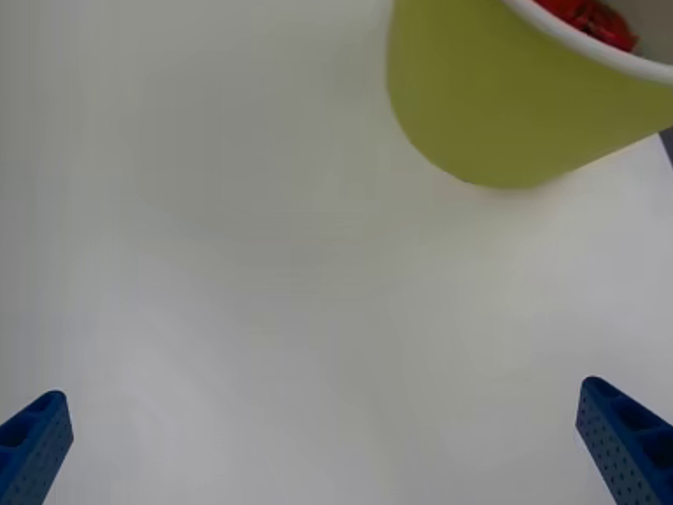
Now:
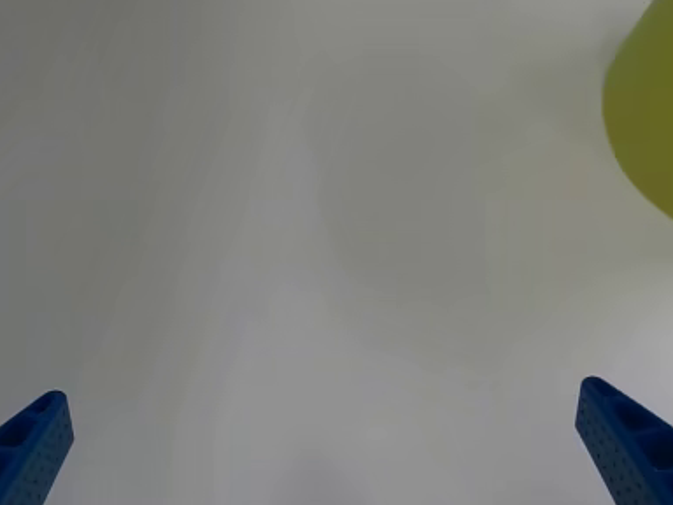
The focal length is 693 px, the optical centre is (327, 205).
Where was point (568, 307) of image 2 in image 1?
[356, 286]
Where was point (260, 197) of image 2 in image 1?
[59, 238]
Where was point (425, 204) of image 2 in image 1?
[213, 215]
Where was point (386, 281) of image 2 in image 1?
[184, 294]
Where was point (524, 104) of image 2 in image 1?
[300, 102]
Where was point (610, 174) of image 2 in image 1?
[387, 154]
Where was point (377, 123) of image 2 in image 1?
[162, 147]
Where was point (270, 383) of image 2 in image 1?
[88, 405]
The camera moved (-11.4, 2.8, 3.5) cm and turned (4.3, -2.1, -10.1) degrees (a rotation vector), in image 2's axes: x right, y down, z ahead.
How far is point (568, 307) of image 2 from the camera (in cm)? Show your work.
Match in image 1: (356, 286)
Lens distortion: small
With the camera's turn undone = (356, 286) rotated by (-4.3, 2.1, 10.1) degrees = (362, 345)
Disparity in x = 362 − 568 = -206 px
Pixels from centre = 362 − 327 = 35 px
Depth = (focal length × move right − pixels from centre × move ahead) / disparity = (693 × (-11.4) − 35 × 3.5) / (-206) = (-7900.2 − 122.5) / (-206) = -8022.7 / (-206) = 38.9 cm
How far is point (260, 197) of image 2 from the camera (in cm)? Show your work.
Match in image 1: (59, 238)
Lens distortion: small
With the camera's turn undone = (59, 238) rotated by (-4.3, 2.1, 10.1) degrees = (81, 244)
Disparity in x = 81 − 260 = -179 px
Pixels from centre = 81 − 327 = -246 px
Depth = (focal length × move right − pixels from centre × move ahead) / disparity = (693 × (-11.4) − (-246) × 3.5) / (-179) = (-7900.2 − (-861)) / (-179) = -7039.2 / (-179) = 39.3 cm
